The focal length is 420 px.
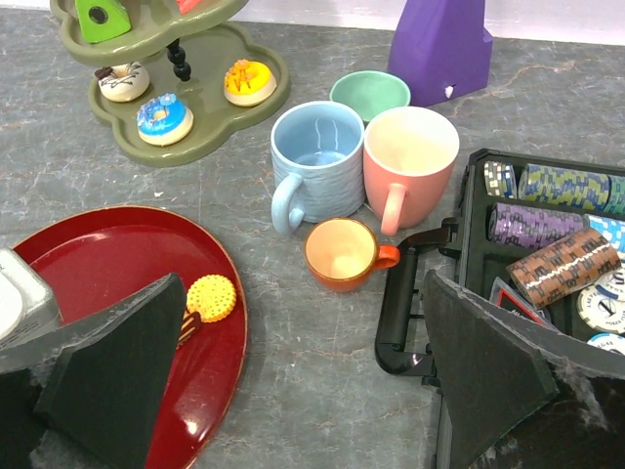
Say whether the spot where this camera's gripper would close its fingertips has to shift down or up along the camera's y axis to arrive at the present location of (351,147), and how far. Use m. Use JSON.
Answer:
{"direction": "up", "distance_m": 0.108}

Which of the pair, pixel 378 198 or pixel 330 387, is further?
pixel 378 198

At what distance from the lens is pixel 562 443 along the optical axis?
0.069 metres

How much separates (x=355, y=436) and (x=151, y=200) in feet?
1.101

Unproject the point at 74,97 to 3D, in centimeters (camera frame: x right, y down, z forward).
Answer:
(-34.5, -19.9, 60.4)

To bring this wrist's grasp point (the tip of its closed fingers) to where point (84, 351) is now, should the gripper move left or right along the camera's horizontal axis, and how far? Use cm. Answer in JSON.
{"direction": "left", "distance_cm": 4.1}

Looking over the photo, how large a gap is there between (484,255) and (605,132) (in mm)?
267

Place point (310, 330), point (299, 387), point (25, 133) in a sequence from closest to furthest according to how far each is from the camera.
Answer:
point (299, 387)
point (310, 330)
point (25, 133)

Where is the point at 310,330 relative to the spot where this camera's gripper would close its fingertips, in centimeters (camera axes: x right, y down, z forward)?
(0.1, 7.2, 24.1)

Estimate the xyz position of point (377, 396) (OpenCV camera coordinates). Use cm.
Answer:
(5.5, 13.6, 35.6)

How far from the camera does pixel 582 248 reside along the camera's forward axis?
1.044 ft

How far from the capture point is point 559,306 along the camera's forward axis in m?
0.338

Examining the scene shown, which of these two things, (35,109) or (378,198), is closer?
(378,198)

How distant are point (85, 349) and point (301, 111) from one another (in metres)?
0.378

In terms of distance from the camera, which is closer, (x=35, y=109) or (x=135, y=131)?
(x=135, y=131)

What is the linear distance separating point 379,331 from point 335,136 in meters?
0.208

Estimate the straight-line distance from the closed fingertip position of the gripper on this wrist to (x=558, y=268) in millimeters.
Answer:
256

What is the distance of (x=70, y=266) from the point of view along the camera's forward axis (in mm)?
446

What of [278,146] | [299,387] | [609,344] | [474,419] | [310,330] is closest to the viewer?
[474,419]

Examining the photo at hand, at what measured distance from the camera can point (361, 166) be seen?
41.0cm

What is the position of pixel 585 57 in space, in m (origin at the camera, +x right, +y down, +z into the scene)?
(0.362, -0.235, 0.561)

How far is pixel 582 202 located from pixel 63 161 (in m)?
0.586

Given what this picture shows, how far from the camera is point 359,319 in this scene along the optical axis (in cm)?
39.2

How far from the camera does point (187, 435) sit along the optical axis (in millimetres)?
347

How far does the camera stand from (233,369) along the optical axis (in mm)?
367

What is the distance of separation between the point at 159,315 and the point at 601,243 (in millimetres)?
325

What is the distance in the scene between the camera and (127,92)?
1.858 feet
